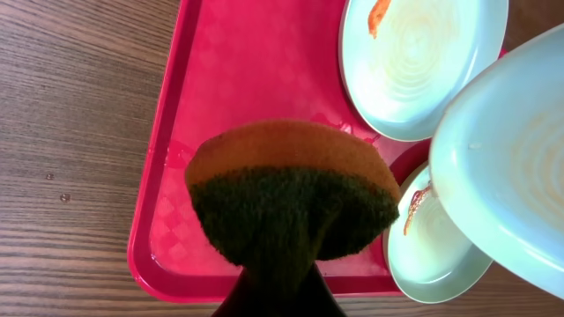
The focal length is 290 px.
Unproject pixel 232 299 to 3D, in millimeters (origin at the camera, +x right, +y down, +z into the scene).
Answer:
(-11, 30, 61)

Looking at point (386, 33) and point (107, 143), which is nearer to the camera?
point (107, 143)

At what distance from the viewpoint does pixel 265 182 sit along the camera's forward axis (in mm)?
72

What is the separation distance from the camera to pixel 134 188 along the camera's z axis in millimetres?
205

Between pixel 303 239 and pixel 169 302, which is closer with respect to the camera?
pixel 303 239

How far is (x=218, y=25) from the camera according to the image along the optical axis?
0.666 ft

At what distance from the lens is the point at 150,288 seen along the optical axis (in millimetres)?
210

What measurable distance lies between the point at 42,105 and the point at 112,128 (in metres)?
0.04

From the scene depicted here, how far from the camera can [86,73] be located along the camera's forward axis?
0.18 metres

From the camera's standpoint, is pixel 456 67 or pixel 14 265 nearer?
pixel 14 265

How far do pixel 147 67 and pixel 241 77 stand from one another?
6.5 centimetres

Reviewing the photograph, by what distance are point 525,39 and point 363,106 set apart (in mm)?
269

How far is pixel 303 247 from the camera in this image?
70mm

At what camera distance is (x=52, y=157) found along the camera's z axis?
181 mm

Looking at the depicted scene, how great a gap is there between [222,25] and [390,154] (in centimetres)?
20.2

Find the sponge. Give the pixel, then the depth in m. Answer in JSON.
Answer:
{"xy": [291, 190], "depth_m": 0.072}

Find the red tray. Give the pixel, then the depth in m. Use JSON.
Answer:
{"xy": [238, 79], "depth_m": 0.217}

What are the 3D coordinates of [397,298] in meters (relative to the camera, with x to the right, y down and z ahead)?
(0.144, 0.174, 0.354)

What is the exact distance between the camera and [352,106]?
10.38 inches
